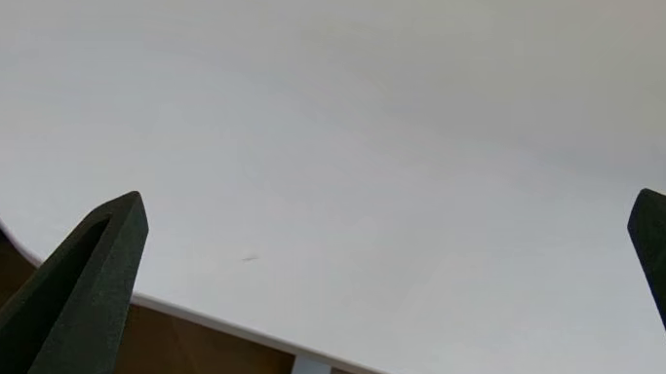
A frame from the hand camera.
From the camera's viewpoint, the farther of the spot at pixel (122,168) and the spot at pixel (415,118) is the spot at pixel (415,118).
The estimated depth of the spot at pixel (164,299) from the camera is 29 cm.
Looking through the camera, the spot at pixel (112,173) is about 31 cm away.
